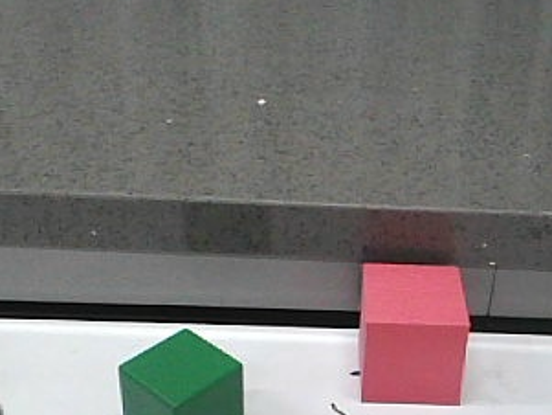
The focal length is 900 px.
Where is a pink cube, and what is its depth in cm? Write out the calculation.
Pixel: (413, 335)
Edges: (411, 403), (417, 265)
Span in pixels = √((417 - 411)² + (403 - 265)²) = 138 px
Physical span ≈ 8.2 cm
Depth = focal length × physical span / span in pixels = 900 × 8.2 / 138 = 53.5 cm
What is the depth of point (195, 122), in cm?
64.1
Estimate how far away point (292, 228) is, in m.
0.56
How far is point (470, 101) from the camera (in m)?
0.69
